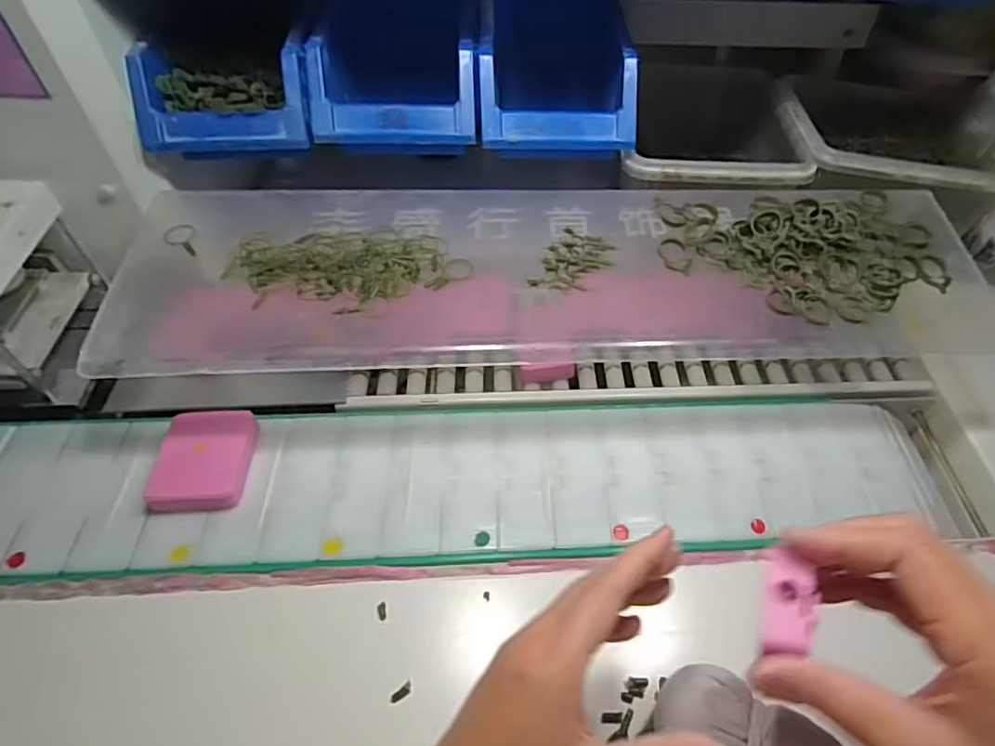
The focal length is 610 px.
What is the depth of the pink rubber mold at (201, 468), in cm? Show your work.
Edge pixels: (146, 509), (253, 414)
True size ≈ 9.9 cm
Size in the image = √((253 − 146)² + (509 − 414)²) = 143 px
Distance from the camera = focal length × true size ÷ size in the image = 610 × 9.9 ÷ 143 = 42.2 cm
